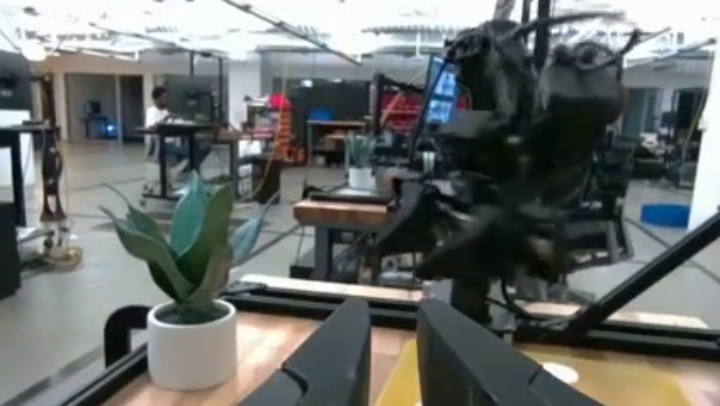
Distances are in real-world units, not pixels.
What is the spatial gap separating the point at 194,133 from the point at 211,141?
0.632 feet

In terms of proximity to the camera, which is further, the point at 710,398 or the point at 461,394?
the point at 710,398

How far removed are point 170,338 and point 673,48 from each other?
5727 mm

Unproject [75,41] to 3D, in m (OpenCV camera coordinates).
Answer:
(-2.870, -1.624, 5.551)

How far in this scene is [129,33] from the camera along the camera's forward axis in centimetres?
556.3

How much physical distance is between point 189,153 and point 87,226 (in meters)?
1.218

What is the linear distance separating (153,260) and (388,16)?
518.1 centimetres

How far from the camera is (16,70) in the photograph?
406.6 cm

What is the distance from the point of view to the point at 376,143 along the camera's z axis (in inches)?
104.56

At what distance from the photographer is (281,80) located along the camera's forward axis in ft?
18.433

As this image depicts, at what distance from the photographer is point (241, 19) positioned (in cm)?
551.9

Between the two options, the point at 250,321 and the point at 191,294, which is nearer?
the point at 191,294

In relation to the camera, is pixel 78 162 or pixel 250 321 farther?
pixel 78 162

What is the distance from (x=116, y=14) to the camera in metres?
5.499

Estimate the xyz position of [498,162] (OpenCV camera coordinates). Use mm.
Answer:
(115, -34, 463)

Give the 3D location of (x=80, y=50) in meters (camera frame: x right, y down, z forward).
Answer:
(-2.832, -1.545, 5.577)

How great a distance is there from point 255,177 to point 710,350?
525.6 cm

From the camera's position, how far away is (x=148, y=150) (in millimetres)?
6063

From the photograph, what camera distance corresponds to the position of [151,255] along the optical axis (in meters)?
0.555

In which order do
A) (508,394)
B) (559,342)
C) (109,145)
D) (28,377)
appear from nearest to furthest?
(508,394) → (559,342) → (28,377) → (109,145)

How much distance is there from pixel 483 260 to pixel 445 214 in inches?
2.44

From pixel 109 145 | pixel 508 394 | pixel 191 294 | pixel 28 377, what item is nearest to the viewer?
pixel 508 394

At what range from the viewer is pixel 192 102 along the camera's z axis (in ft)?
17.980
